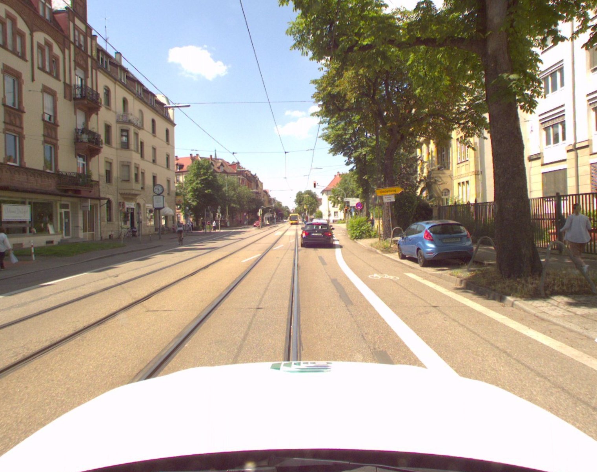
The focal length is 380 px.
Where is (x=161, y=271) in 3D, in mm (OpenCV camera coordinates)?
(-4312, 1095, 11988)

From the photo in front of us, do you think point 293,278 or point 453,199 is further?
point 453,199

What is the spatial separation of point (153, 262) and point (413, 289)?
10.7 metres

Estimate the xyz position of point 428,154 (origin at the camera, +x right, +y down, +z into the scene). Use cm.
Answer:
(1290, -804, 3767)

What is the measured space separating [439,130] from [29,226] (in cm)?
2548

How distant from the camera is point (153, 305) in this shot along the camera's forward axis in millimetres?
7064

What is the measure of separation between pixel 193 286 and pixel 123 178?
1241 inches

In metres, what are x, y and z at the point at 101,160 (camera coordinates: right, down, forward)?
(-17.46, -6.62, 33.28)

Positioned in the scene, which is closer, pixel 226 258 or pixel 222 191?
pixel 226 258

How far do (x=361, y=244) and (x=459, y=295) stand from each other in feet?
52.1

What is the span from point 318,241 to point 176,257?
7.18 meters

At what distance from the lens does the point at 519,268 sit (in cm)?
797

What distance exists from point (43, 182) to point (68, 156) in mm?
3628

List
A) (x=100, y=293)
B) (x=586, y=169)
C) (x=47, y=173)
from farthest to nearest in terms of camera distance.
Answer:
1. (x=47, y=173)
2. (x=586, y=169)
3. (x=100, y=293)

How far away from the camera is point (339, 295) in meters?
7.57

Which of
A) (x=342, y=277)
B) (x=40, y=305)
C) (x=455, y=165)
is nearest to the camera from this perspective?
(x=40, y=305)

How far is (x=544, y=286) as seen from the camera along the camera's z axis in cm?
730

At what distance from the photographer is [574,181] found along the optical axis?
20.2 m

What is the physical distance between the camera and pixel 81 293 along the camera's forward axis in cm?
867

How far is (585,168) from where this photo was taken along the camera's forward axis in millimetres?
19339

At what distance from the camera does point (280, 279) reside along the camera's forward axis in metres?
9.71

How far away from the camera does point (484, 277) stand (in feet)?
28.1

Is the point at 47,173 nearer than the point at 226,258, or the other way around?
the point at 226,258
